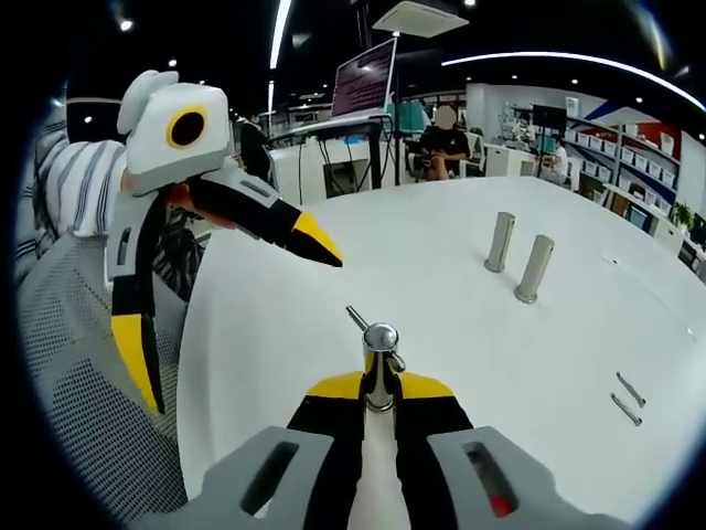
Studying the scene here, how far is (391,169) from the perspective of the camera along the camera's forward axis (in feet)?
6.377

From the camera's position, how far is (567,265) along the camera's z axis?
0.759 feet

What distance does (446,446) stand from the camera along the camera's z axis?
47 millimetres

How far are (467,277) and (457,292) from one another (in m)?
0.028

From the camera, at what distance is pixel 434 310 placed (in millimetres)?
192

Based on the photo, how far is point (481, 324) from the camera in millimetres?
173

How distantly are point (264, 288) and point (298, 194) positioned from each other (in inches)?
71.98

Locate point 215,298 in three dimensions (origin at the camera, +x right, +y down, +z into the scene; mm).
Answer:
(-167, 31, 218)

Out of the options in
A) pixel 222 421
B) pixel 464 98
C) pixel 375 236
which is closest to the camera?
pixel 222 421

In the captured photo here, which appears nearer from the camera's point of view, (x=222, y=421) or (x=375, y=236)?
(x=222, y=421)

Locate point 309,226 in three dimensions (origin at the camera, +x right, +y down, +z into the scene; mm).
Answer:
(-42, -32, 166)

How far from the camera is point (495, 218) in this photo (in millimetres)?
360

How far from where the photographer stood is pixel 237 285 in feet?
0.775

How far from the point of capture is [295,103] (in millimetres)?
4448

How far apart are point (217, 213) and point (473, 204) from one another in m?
0.428

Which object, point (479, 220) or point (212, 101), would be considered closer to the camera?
point (212, 101)

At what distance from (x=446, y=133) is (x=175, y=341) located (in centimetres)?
244.5

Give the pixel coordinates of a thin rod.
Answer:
[355,319]
